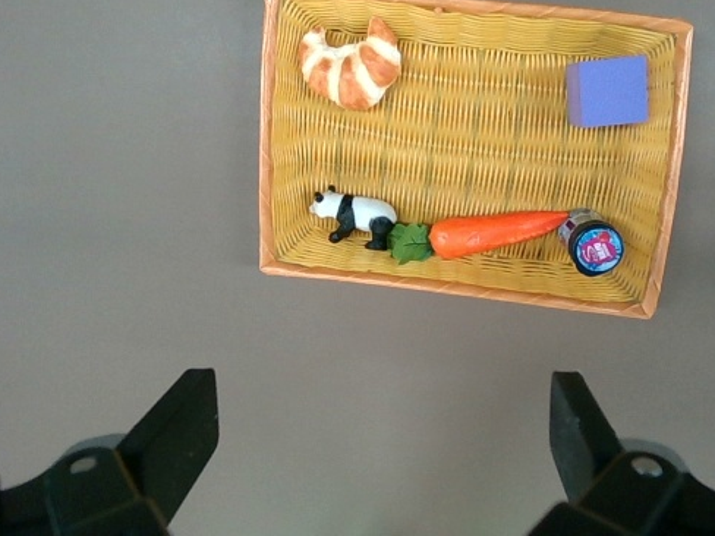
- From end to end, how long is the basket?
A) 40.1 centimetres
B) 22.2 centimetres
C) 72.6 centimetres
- A) 40.1 centimetres
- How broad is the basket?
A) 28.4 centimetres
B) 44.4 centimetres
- A) 28.4 centimetres
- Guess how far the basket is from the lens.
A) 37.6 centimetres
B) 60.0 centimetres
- B) 60.0 centimetres
